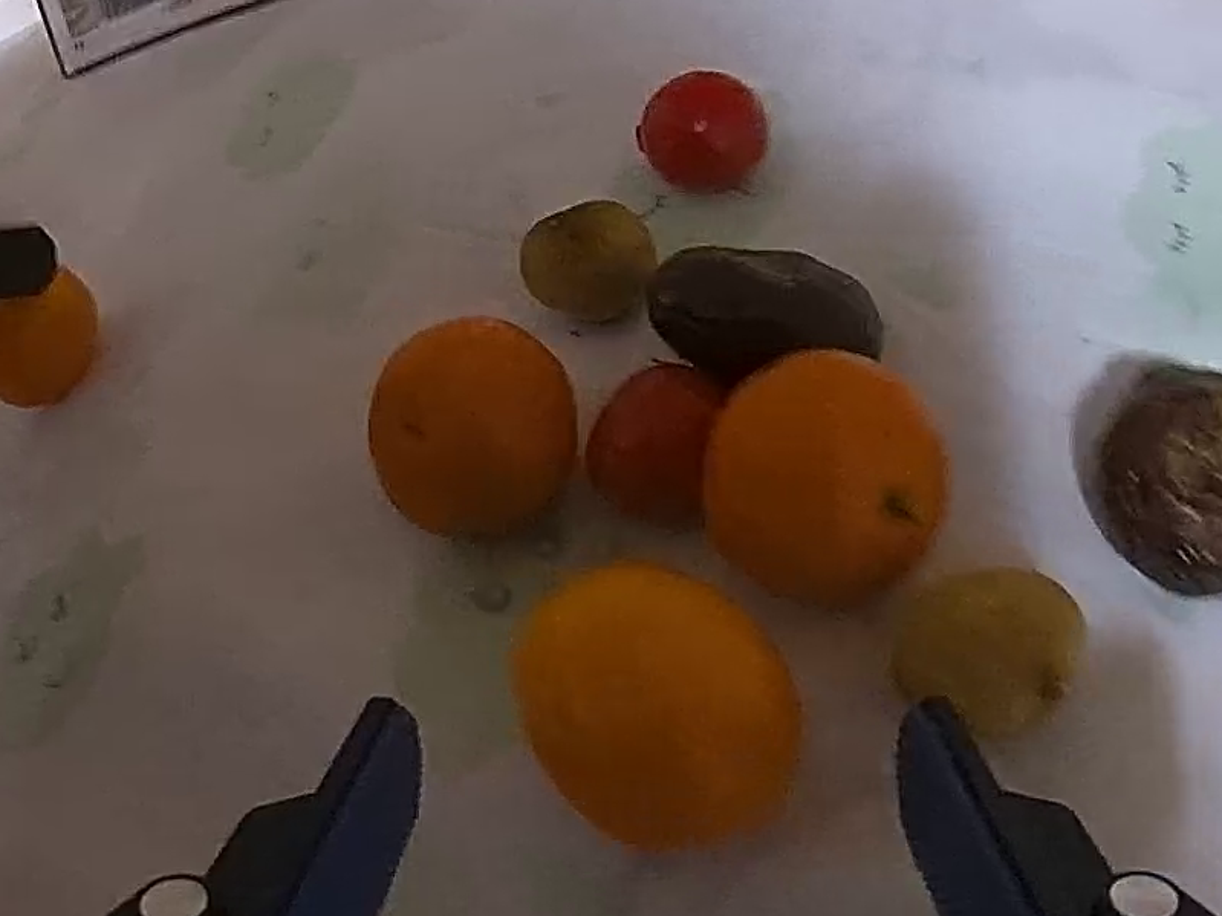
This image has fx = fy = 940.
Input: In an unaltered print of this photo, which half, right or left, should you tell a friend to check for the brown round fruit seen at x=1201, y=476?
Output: right
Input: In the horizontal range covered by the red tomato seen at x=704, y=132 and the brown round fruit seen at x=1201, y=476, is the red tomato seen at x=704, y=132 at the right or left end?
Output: left
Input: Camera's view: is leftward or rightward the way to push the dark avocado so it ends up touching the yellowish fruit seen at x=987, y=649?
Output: rightward
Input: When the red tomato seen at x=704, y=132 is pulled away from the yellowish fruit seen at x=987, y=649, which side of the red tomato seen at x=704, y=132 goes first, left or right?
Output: left
